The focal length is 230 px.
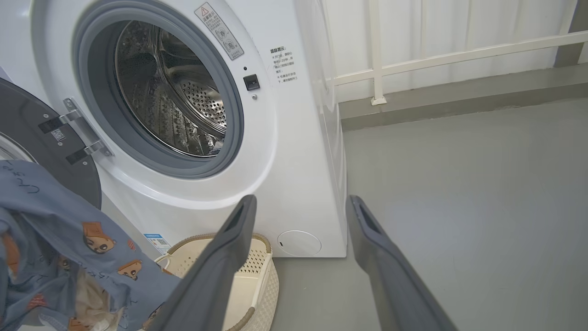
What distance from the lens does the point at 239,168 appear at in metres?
0.452

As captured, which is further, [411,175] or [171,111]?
[411,175]

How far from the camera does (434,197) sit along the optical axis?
2.067ft

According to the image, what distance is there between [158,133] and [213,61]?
304 mm

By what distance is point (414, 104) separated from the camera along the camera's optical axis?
3.306 ft

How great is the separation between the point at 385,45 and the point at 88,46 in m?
1.058

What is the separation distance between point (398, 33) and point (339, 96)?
1.199ft

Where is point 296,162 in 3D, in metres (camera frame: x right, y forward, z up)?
(0.003, 0.398, 0.008)

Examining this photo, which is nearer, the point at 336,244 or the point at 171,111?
the point at 336,244

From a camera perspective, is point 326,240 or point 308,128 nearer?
point 308,128

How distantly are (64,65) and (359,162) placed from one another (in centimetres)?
83.9

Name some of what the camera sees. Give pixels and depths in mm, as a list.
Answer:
- white railing (436, 60): 983 mm

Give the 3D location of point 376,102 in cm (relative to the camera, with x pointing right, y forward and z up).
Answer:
(38.1, 104.4, 30.0)

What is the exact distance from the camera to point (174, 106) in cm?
58.8

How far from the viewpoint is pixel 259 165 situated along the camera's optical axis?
0.435 m

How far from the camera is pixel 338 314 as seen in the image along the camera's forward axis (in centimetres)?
44.2

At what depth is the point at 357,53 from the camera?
1016 millimetres

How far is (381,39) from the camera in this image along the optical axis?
996 millimetres
